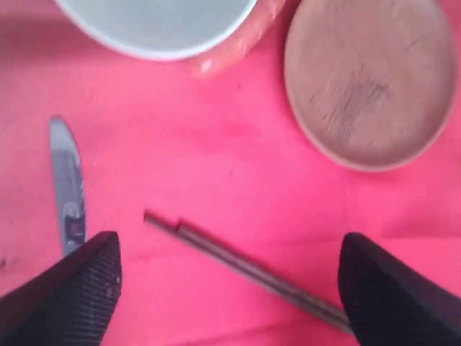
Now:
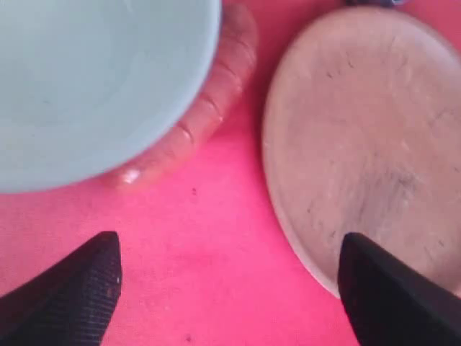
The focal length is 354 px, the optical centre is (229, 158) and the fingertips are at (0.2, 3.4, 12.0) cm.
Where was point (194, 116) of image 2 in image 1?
[246, 28]
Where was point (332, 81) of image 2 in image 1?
[338, 14]
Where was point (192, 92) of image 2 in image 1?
[246, 12]
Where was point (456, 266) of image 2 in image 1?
[409, 145]
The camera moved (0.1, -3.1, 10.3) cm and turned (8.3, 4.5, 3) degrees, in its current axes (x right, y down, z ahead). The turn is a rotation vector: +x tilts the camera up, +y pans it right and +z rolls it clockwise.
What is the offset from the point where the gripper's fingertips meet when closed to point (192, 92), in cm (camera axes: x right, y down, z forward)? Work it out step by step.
Same point in image 1: (246, 12)
Lens distortion: small, but the point shifts too little to triangulate reliably
Depth by eye ≈ 11.2 cm
Right of the camera = (x - centre x) · depth / focal length = (192 - 229) · 11.2 / 354 = -1.2 cm
Down from the camera = (y - centre y) · depth / focal length = (92 - 158) · 11.2 / 354 = -2.1 cm
From the fingertips = (right, down, depth) - fingertips = (-1.2, -2.1, 11.2) - (0.2, 3.4, 12.0) = (-1.4, -5.5, -0.8) cm
Would closing now pinch that exact spot? no
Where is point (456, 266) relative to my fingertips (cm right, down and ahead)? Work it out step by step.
Same point in image 1: (409, 145)
Lens distortion: small
Without the rotation = (409, 145) rotated by (-8.3, -4.5, -3) degrees = (376, 188)
Disparity in x = 376 - 456 = -80 px
Pixels from centre = 376 - 229 = 147 px
Depth = (focal length · move right - pixels from centre · move ahead) / disparity = (354 · 0.1 - 147 · 10.3) / (-80) = (35.4 - 1514.1) / (-80) = -1478.7 / (-80) = 18.5 cm
Right of the camera ≈ 11.8 cm
Down from the camera ≈ 5.5 cm
From the fingertips = (right, down, depth) - fingertips = (11.8, 5.5, 18.5) - (0.2, 3.4, 12.0) = (11.6, 2.1, 6.5) cm
Would closing now pinch that exact spot? no
